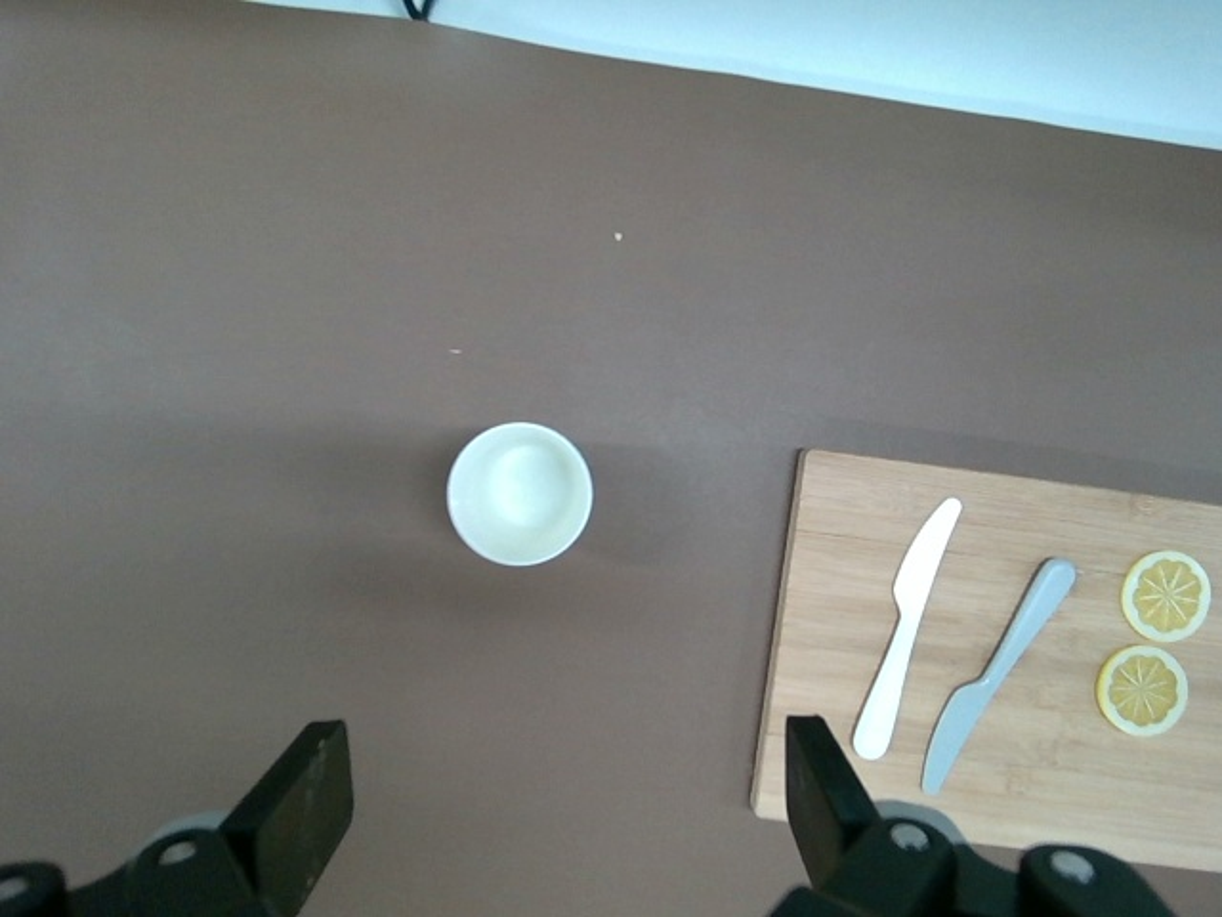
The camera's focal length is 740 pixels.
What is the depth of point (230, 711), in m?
0.467
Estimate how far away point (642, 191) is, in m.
0.473
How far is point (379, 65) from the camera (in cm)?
46.7
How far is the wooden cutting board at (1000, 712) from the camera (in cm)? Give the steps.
Physical size ≈ 23.7 cm
Opposite edges: (985, 844), (1029, 480)
Size in the image = √((1029 - 985)² + (844 - 480)²) = 367 px
Distance from the camera = focal length · physical size / size in the image = 740 · 23.7 / 367 = 47.8 cm
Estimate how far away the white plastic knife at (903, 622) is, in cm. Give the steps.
Physical size ≈ 16.6 cm
Opposite edges: (863, 756), (940, 505)
Size in the image = √((940 - 863)² + (756 - 505)²) = 263 px
Distance from the camera = focal length · physical size / size in the image = 740 · 16.6 / 263 = 46.7 cm
